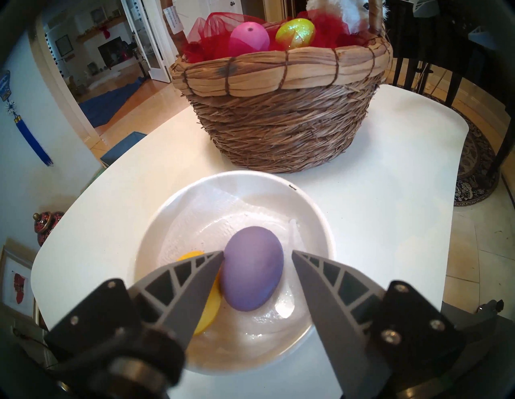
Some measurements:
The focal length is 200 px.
Edge to edge, the purple easter egg spans 0.038 m.
Weighing the low white bowl against the purple easter egg for camera distance, the nearer is the purple easter egg.
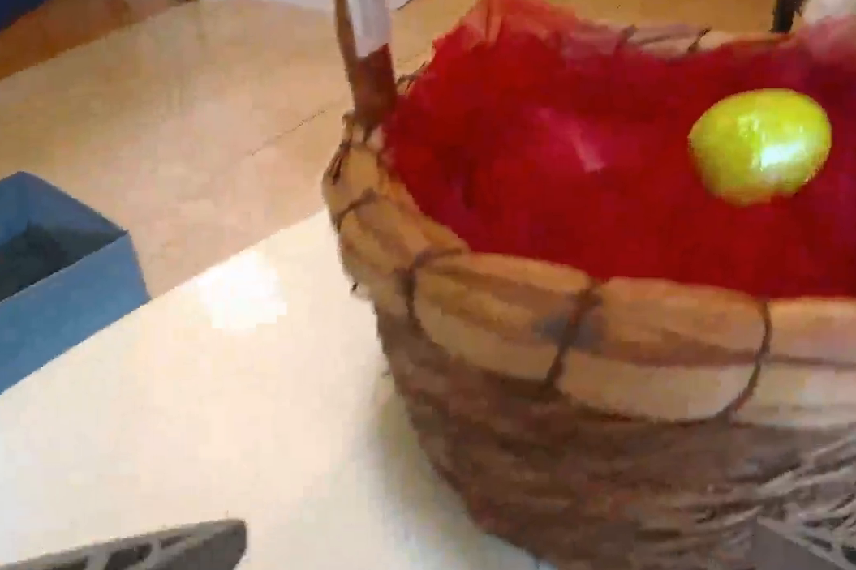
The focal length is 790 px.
Edge to edge, the shiny yellow egg spans 0.043 m.
Weighing the blue box against the shiny yellow egg for camera distance, the nearer is the shiny yellow egg.
